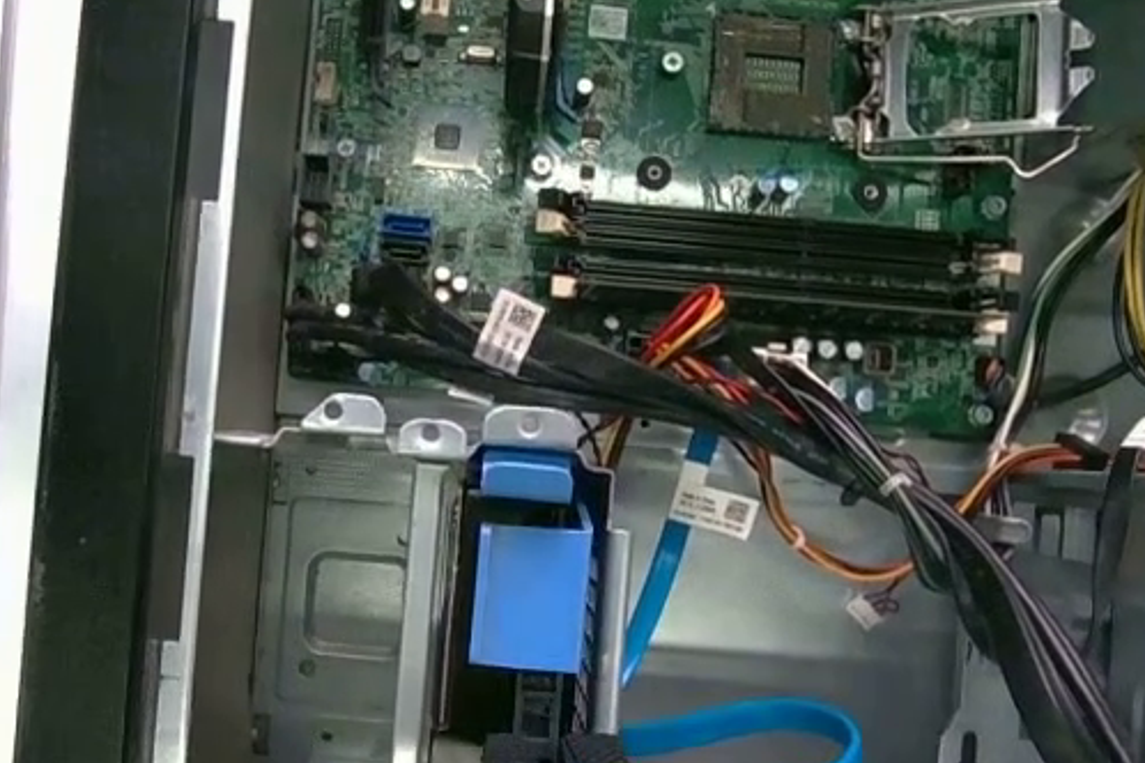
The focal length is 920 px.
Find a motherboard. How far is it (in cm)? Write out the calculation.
Position in the image: (610, 88)
Edge pixels: (308, 81), (1010, 153)
Apparent size = √((1010 − 308)² + (153 − 81)²) = 706 px
Real size ≈ 23.6 cm
Depth = focal length × real size ÷ apparent size = 920 × 23.6 ÷ 706 = 30.8 cm
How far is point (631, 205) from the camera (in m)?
0.303
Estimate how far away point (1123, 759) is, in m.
0.205
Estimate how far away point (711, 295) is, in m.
0.249
